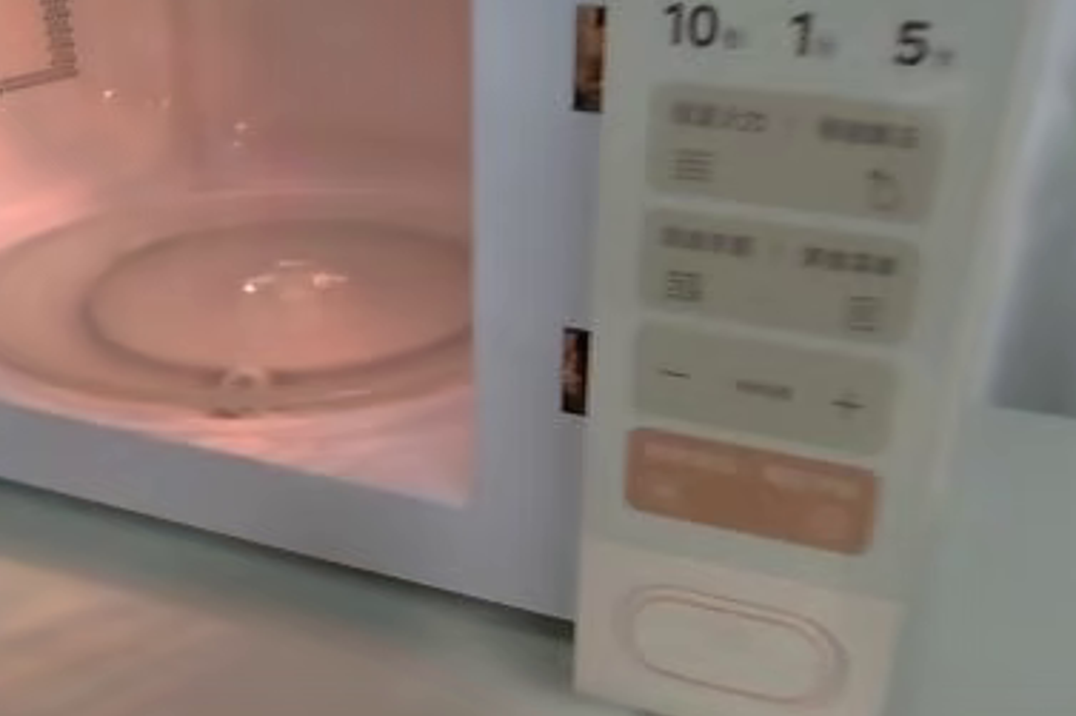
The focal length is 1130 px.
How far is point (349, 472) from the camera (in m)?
0.343
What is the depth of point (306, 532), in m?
0.352
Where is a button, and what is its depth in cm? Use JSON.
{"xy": [732, 646], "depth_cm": 28.5}
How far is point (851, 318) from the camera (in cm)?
23.6
